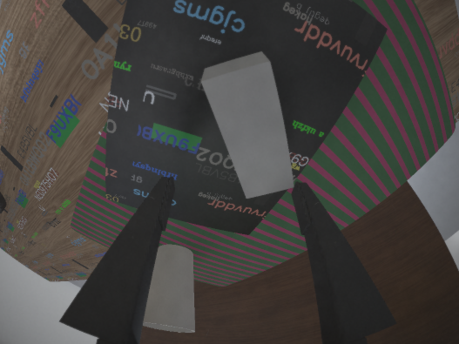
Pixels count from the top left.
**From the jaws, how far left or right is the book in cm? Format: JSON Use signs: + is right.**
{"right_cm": -1.6}

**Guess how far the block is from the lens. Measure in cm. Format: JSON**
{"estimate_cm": 10.5}

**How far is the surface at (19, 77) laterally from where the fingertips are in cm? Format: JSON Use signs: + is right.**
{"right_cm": -17.9}

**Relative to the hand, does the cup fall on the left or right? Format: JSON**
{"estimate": "left"}

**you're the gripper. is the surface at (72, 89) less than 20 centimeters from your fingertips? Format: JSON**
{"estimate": true}

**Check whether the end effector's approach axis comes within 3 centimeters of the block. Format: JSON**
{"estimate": false}

